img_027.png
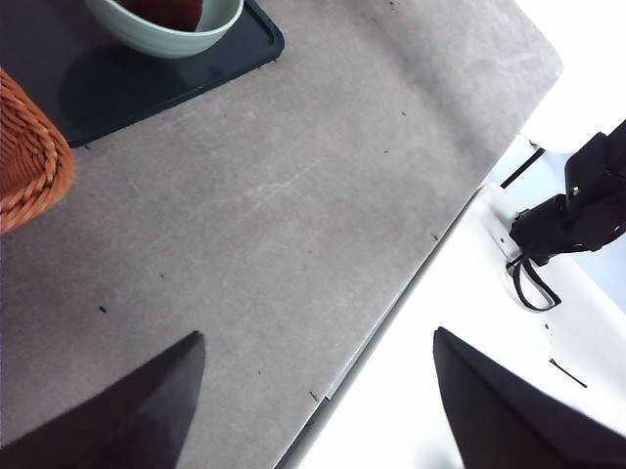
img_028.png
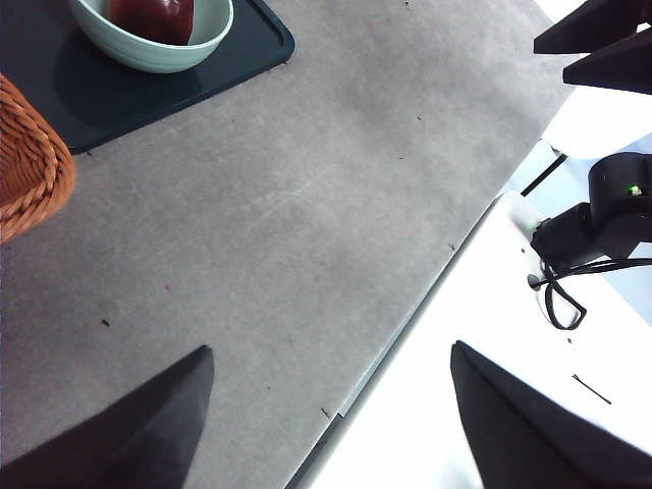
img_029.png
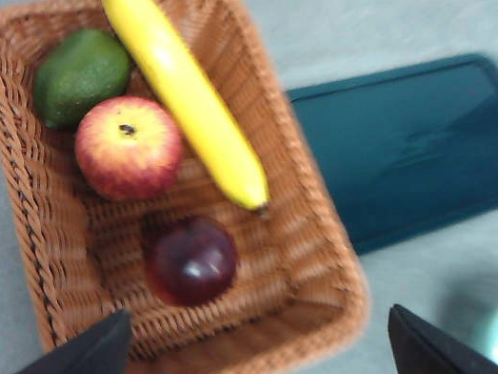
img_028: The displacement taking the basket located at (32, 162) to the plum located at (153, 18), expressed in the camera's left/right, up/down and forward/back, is 32 mm to the right, 120 mm up and 87 mm forward.
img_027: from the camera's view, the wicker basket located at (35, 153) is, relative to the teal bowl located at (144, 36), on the left.
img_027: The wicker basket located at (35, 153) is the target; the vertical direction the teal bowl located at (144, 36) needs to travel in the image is down.
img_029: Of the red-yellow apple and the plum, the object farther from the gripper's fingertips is the red-yellow apple.
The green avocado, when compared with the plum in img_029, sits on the left.
